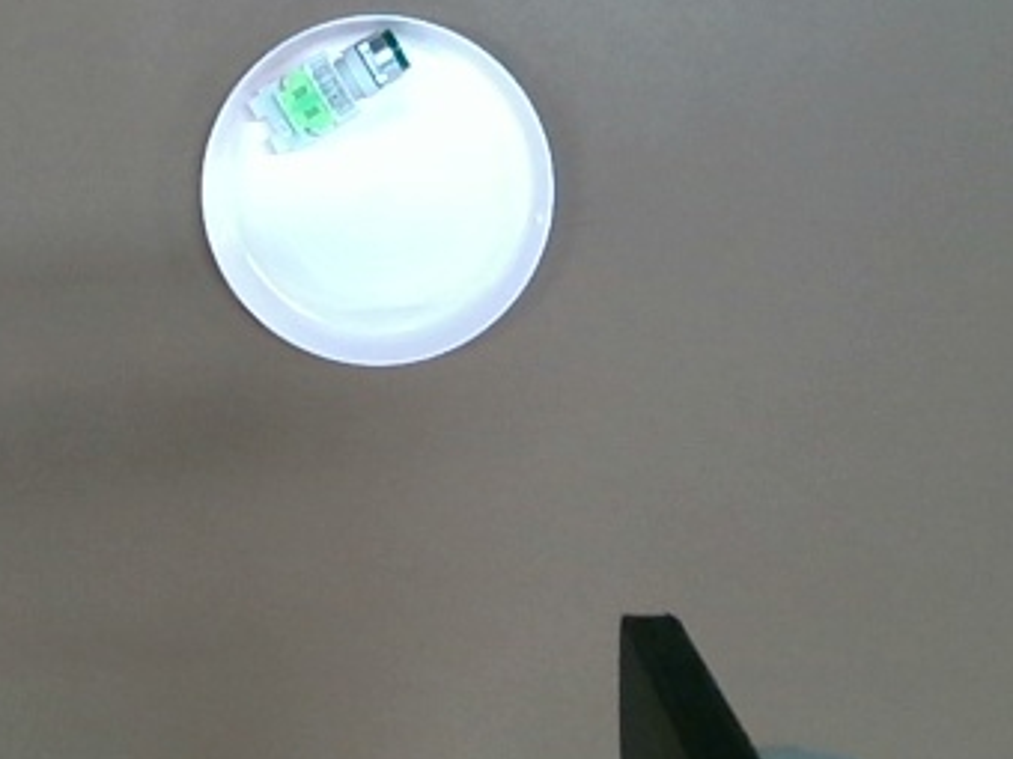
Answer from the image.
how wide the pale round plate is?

About 18.4cm

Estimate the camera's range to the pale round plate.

About 61.9cm

